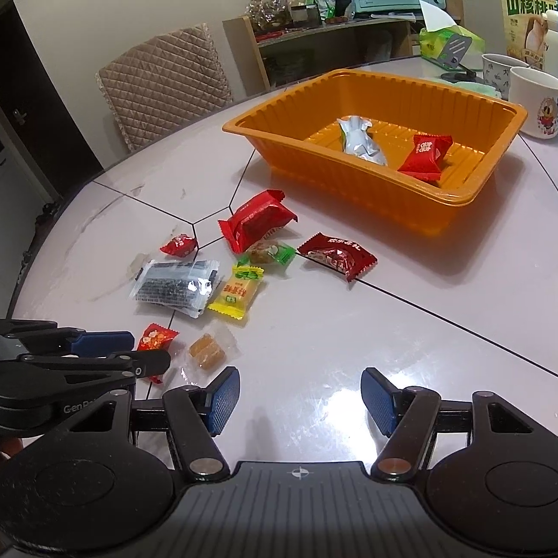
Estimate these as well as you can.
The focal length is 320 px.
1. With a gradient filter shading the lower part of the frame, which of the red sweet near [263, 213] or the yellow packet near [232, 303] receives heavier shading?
the yellow packet
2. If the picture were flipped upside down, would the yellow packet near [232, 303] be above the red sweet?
yes
